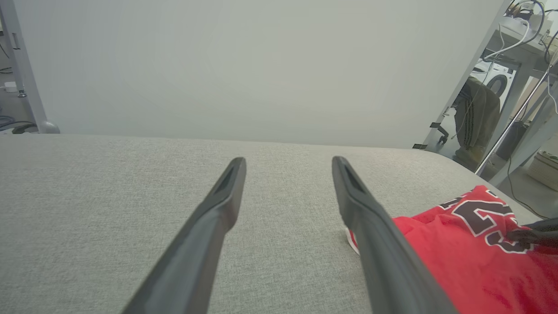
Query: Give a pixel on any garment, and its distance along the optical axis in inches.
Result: column 442, row 246, 10 in
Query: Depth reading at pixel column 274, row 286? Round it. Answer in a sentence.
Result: It's roughly 8 in from the lens.
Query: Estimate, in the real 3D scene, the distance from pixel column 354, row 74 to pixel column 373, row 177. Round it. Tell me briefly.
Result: Just about 14 in.
